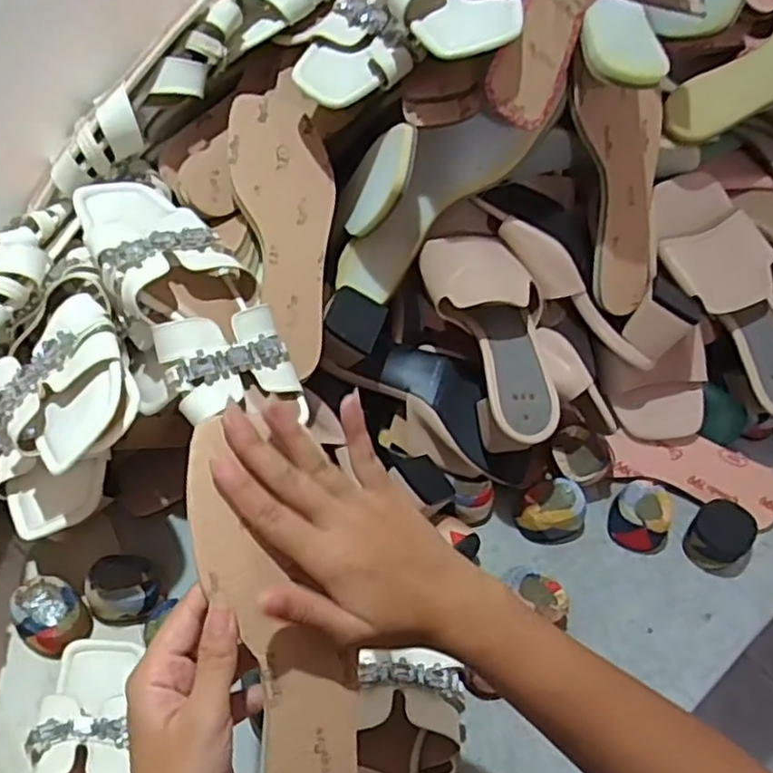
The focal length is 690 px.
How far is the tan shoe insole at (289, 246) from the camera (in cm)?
56.8
